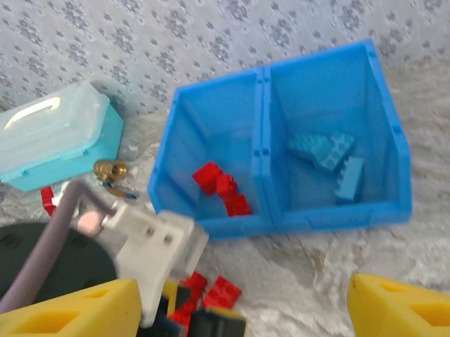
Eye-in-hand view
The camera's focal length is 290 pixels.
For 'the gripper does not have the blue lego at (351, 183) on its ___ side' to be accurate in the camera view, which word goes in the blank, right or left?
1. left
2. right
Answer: 1. left
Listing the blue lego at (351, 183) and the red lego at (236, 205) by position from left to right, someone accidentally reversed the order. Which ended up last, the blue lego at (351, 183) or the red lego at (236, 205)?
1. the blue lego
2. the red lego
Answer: 2. the red lego
